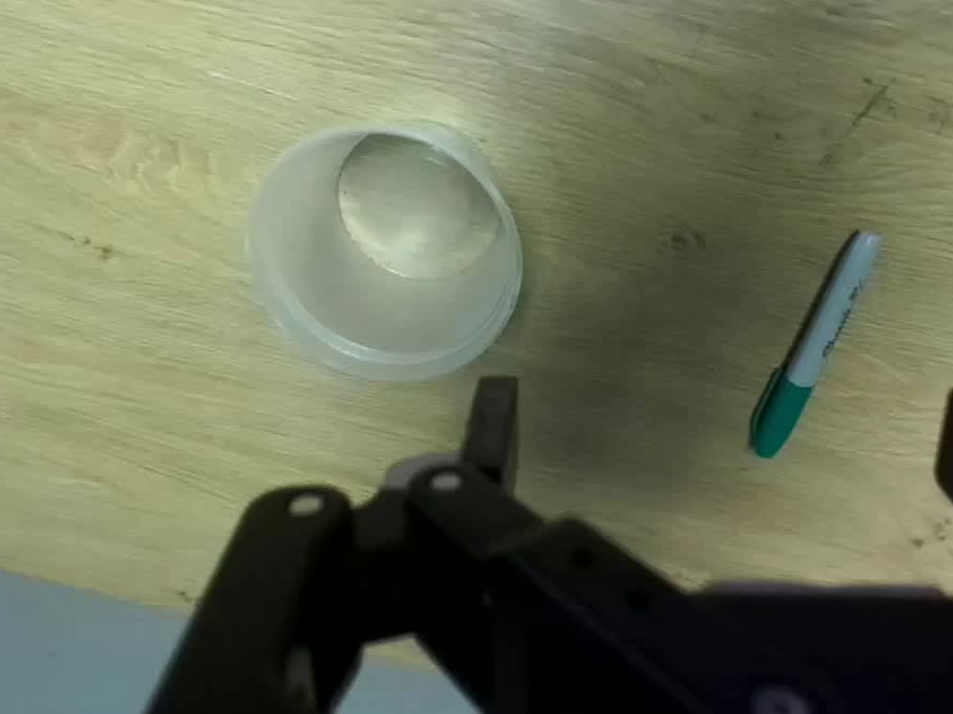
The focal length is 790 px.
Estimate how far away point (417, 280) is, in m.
0.425
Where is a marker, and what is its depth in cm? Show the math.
Pixel: (791, 384)
Opposite edges: (756, 453), (866, 233)
Apparent size = √((866 - 756)² + (453 - 233)²) = 246 px
Real size ≈ 13.6 cm
Depth = focal length × real size / apparent size = 790 × 13.6 / 246 = 43.7 cm
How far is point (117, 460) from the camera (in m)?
0.489
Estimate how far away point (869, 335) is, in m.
0.434
